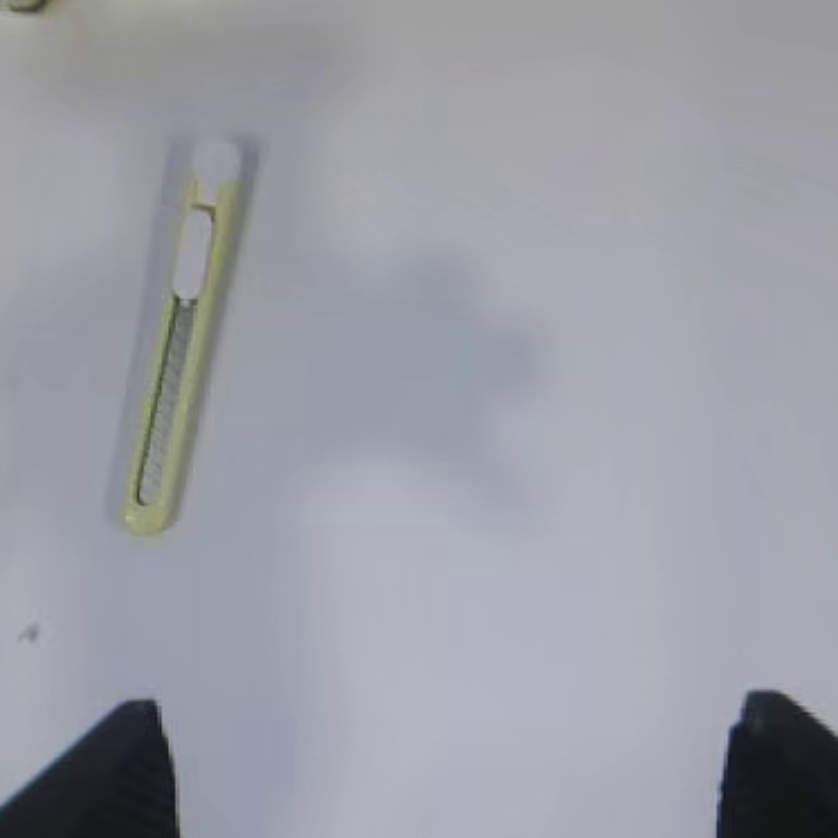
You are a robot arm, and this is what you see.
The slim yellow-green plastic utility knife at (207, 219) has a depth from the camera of 344 mm.
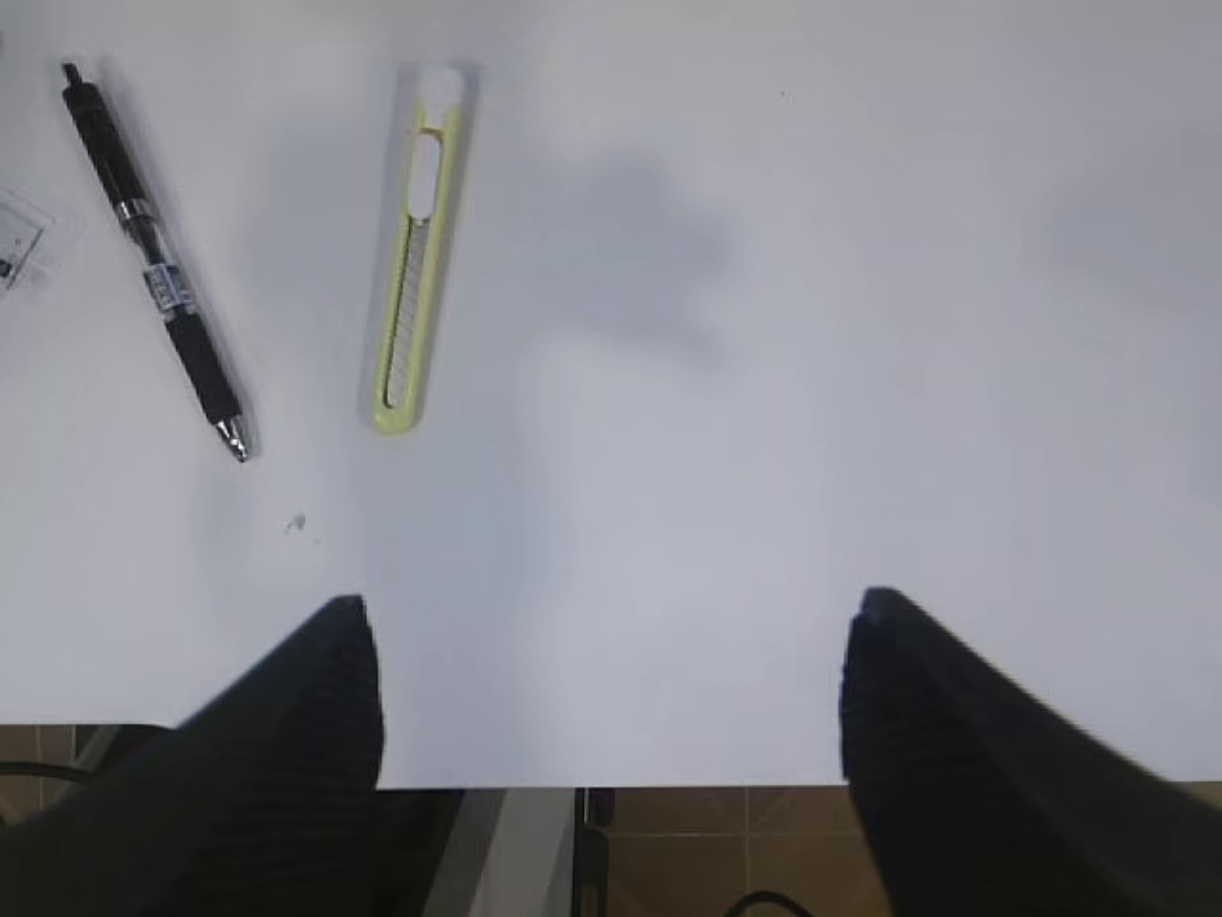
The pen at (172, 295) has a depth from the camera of 321 mm.
